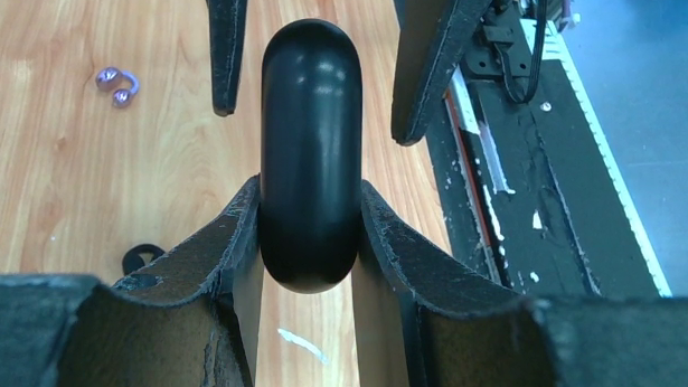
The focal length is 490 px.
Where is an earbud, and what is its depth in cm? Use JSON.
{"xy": [110, 77], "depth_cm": 33.3}
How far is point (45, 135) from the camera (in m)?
0.318
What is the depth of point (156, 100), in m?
0.347
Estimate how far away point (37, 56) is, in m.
0.344
